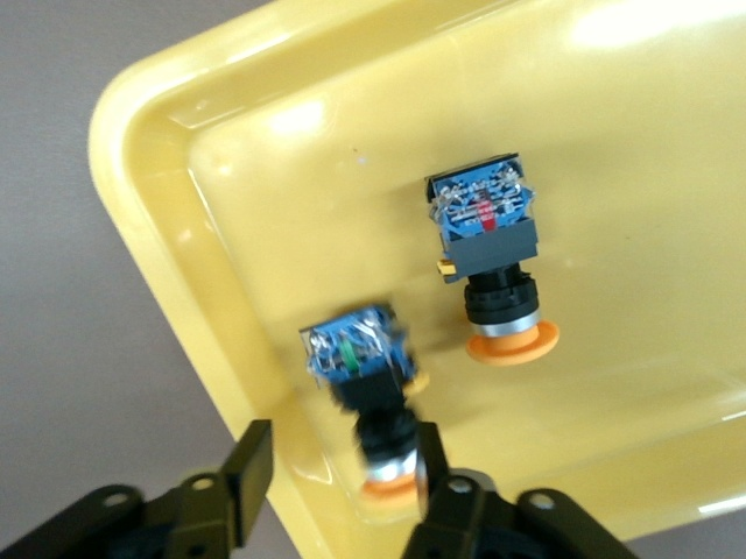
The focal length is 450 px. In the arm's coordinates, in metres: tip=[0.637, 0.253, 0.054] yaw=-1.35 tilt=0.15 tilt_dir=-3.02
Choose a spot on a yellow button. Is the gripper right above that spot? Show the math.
Yellow button: pixel (363, 377)
Where the gripper would land: (350, 408)
Error right in the picture ~ 0.006 m
Error up in the picture ~ 0.013 m
Picture right, in the arm's axes = (cos(yaw), sin(yaw)) = (cos(-1.35), sin(-1.35)) = (0.219, -0.976)
Picture up, in the arm's axes = (-sin(yaw), cos(yaw)) = (0.976, 0.219)
Move = error right * picture right + error up * picture up = 0.006 * (0.219, -0.976) + 0.013 * (0.976, 0.219) = (0.014, -0.003) m
Goal = tip + move = (0.637, 0.253) + (0.014, -0.003) = (0.651, 0.250) m
Length of the move = sqrt(0.014**2 + (-0.003)**2) = 0.014 m
Lined up (within 0.02 m)? 0.014 < 0.02, so yes
